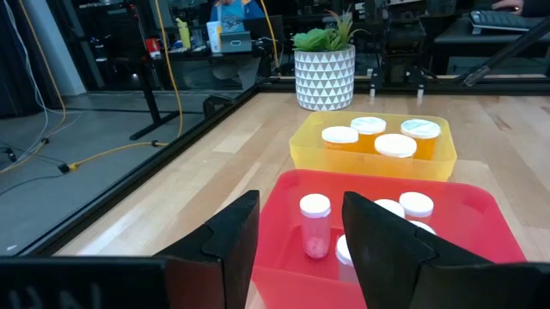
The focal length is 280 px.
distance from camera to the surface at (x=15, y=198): 1.9 m
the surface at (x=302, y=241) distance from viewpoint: 0.3 m
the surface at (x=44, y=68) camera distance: 3.5 m
